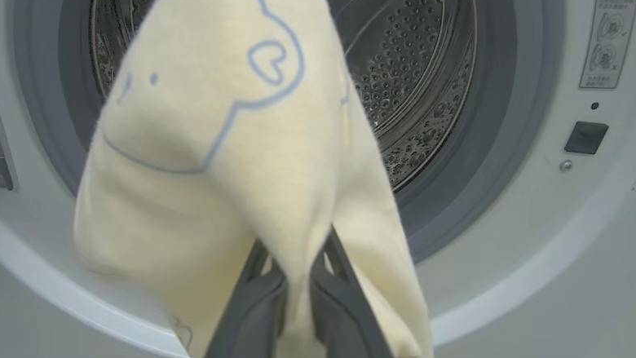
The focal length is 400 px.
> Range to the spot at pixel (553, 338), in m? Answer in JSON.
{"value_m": 0.358}
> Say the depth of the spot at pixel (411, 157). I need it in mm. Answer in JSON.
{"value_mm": 308}
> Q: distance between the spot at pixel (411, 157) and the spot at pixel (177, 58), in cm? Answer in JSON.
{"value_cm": 23.8}
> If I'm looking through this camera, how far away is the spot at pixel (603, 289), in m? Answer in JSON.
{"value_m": 0.328}
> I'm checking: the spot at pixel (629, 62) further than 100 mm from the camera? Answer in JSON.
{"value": true}
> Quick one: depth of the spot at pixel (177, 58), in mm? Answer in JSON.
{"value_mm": 95}
